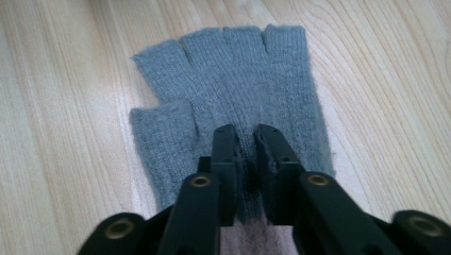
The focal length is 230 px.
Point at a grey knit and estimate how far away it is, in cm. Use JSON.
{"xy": [229, 77], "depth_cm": 12.2}
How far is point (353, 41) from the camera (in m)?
0.15
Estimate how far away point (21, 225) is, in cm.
12.4
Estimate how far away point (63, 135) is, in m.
0.13
